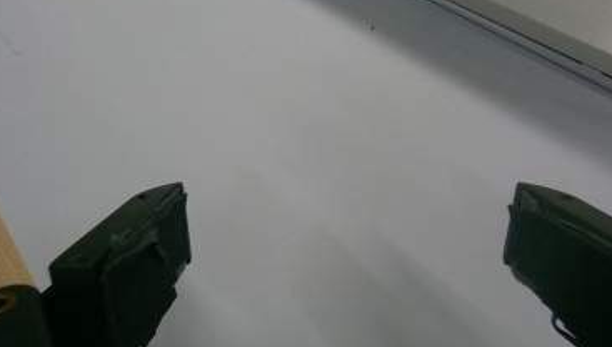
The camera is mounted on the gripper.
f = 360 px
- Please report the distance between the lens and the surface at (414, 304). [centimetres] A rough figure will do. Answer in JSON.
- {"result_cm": 13}
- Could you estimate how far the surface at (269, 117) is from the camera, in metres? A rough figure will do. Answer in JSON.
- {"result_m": 0.18}
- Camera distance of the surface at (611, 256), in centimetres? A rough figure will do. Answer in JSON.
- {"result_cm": 6}
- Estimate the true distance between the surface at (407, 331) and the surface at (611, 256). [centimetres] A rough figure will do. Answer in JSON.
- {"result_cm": 8}
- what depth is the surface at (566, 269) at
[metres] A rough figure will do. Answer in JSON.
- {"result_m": 0.07}
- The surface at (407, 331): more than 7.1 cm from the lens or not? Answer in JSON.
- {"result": true}
